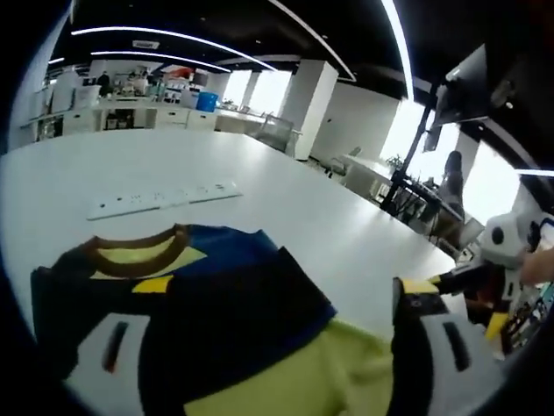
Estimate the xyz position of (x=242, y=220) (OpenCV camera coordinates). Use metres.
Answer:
(-0.055, 0.020, 0.290)

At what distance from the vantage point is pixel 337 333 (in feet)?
0.49

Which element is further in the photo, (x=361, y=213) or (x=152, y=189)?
(x=361, y=213)

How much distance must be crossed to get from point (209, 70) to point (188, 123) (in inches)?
211.70

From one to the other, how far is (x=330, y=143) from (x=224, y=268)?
16.624 ft

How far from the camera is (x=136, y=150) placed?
0.39 metres

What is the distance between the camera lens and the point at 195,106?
81.26 inches

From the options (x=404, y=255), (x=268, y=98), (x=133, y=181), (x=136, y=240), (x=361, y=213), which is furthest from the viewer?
(x=268, y=98)

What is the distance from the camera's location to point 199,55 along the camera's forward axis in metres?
4.20

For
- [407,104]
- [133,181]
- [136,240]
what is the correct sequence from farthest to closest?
[407,104] > [133,181] > [136,240]

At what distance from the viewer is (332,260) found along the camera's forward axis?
27.0cm

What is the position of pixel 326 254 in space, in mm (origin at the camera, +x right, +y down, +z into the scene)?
(78, 73, 281)

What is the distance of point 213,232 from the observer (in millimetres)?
231

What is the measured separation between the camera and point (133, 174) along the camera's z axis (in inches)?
11.42

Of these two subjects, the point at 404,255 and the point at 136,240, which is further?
the point at 404,255

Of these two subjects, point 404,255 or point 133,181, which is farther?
point 404,255

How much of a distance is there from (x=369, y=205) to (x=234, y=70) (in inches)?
286.31

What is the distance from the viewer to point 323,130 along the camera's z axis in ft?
15.46

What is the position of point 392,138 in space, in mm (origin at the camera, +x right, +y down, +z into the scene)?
(2840, -1713, 3689)

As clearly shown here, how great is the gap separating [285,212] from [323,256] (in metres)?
0.12

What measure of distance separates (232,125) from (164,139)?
7.569 feet

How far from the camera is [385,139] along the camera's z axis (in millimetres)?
3801

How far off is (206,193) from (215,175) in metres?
0.10
